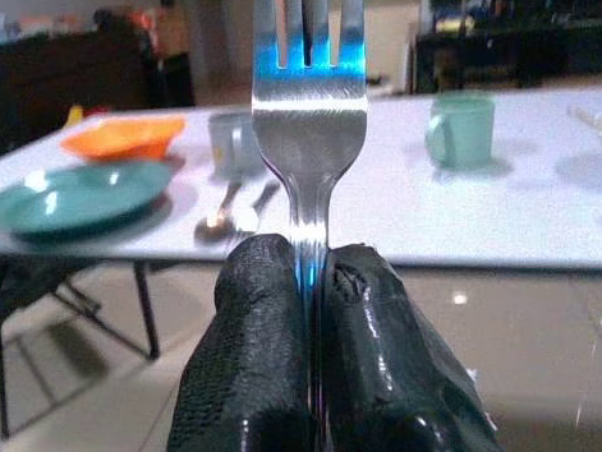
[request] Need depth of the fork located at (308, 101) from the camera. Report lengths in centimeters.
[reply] Around 11.4 centimetres.
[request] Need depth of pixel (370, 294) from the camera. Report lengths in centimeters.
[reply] Around 7.5 centimetres.
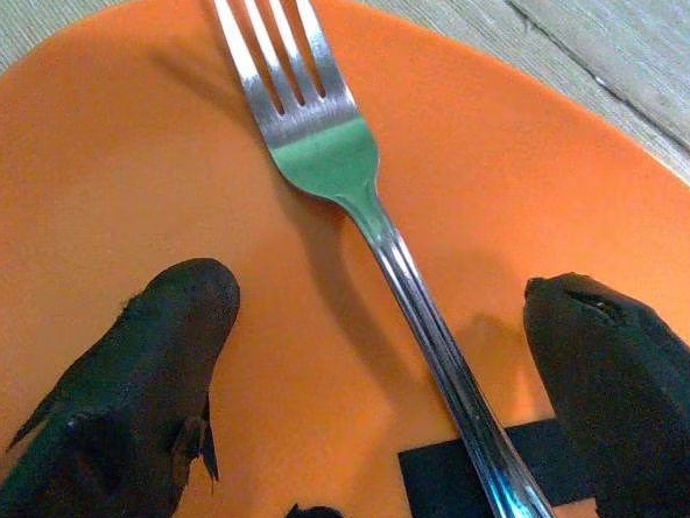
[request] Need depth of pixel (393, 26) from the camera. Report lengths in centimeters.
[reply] Around 13.3 centimetres.
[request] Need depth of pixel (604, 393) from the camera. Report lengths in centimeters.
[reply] Around 7.5 centimetres.
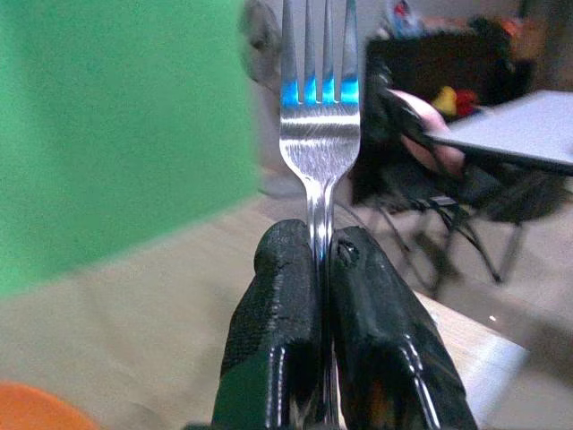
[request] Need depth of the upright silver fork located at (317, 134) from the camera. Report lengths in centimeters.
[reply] Around 11.2 centimetres.
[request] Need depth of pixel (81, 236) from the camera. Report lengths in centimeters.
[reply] Around 37.5 centimetres.
